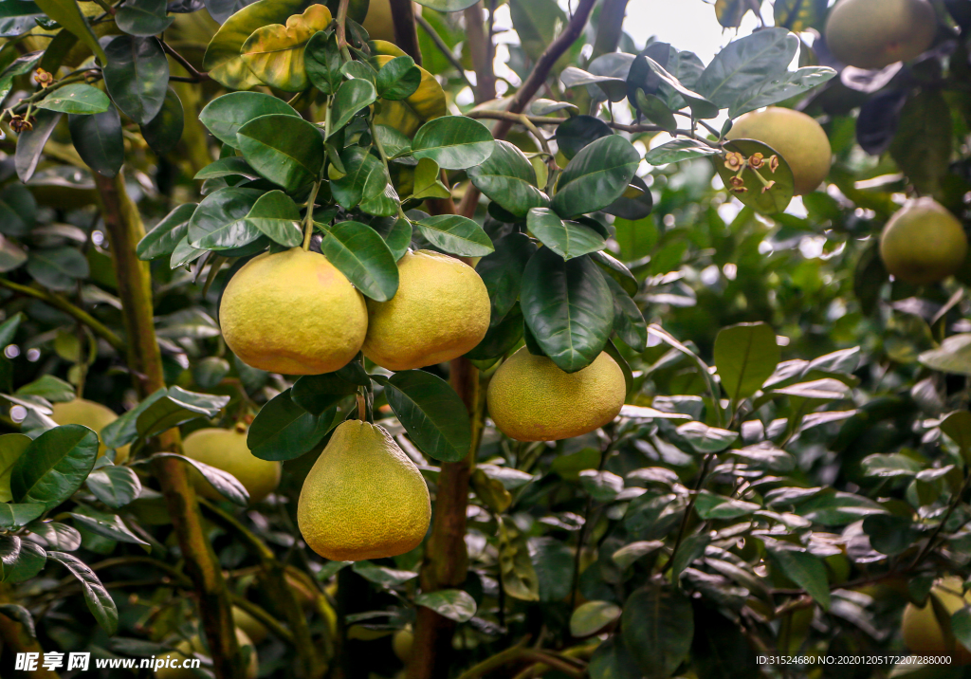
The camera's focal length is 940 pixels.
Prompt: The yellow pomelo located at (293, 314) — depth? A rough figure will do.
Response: 85cm

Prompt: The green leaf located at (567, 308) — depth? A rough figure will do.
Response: 102cm

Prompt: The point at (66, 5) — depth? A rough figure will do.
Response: 104cm

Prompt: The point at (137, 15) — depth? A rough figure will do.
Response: 114cm

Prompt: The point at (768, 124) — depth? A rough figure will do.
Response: 147cm

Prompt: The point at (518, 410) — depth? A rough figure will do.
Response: 108cm

